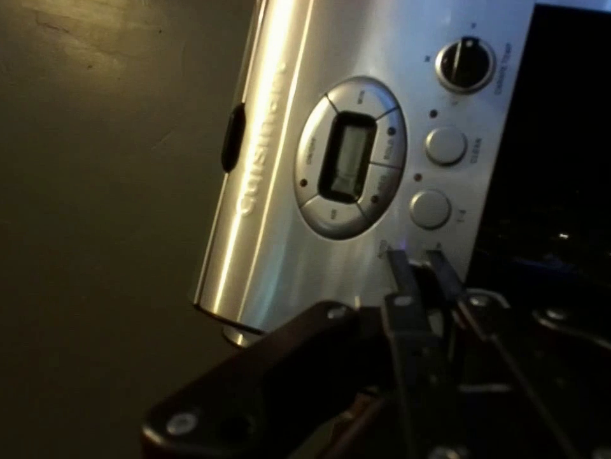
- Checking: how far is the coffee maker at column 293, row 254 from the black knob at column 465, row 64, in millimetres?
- That's roughly 95 mm.
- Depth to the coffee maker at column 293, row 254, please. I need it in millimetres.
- Somewhere near 184 mm.
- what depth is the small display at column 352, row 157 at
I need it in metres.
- It's roughly 0.182 m from the lens.
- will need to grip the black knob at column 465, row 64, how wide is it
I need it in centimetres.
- I'd put it at 2.0 cm.
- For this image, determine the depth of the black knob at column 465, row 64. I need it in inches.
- Close to 6.6 in.
